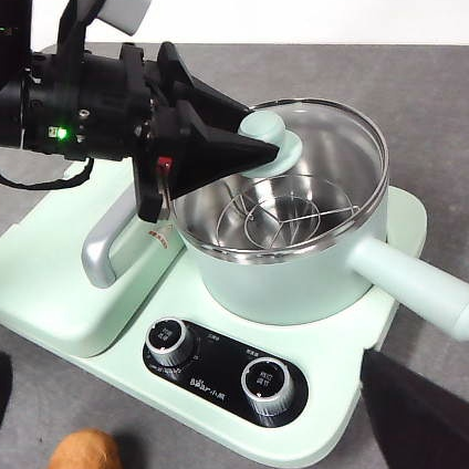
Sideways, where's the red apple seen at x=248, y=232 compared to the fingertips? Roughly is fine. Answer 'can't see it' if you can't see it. can't see it
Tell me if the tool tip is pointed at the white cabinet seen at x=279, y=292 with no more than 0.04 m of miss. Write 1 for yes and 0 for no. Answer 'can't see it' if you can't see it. can't see it
Locate a steel rack with one point. Answer 'can't see it' if you can't see it. x=277, y=220
